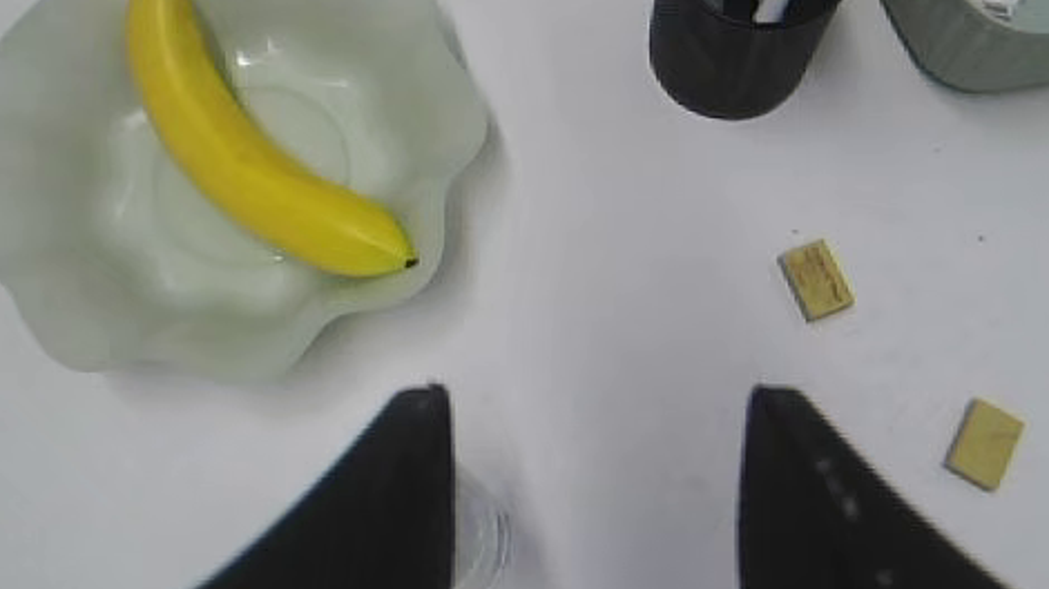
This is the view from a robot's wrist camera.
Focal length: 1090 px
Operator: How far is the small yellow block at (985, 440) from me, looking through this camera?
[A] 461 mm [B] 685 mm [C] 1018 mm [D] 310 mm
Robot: [A] 461 mm
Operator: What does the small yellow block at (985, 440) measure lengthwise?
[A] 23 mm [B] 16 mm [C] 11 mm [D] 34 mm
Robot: [D] 34 mm
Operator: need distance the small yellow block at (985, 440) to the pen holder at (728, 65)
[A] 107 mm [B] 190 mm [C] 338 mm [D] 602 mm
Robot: [B] 190 mm
